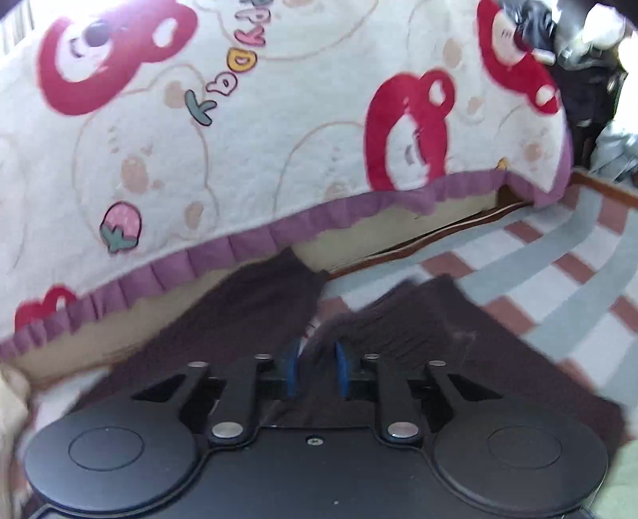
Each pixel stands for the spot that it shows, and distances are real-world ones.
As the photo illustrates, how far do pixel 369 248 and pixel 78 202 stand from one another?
1.436 feet

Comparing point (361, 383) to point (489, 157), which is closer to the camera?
point (361, 383)

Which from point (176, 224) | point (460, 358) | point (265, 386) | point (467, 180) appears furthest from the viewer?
point (467, 180)

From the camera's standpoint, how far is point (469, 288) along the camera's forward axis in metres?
0.359

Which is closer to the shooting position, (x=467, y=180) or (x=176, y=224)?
(x=176, y=224)

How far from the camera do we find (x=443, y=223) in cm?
48.1

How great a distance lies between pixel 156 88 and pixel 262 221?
0.761ft

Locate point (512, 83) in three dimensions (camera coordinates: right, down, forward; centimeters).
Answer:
(35.1, -33.4, 34.5)

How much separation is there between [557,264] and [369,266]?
306mm

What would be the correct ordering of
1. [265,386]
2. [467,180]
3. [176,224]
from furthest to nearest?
[467,180]
[176,224]
[265,386]

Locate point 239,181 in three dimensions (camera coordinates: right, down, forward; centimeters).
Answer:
(-9.1, -12.1, 36.1)

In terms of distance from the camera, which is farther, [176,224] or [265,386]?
[176,224]

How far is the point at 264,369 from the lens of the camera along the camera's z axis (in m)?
0.093

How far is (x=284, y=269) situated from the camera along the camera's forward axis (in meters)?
0.434

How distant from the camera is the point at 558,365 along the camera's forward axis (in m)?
0.225

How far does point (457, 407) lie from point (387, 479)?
2.9 cm

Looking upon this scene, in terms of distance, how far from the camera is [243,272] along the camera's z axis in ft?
1.405

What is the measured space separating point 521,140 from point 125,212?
2.163 feet

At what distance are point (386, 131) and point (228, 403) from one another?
1.317 ft

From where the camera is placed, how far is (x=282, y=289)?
42.8 centimetres

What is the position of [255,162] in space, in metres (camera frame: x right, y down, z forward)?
(-0.071, -0.145, 0.356)

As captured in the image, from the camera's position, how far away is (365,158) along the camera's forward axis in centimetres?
38.4

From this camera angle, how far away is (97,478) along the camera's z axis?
0.035 metres
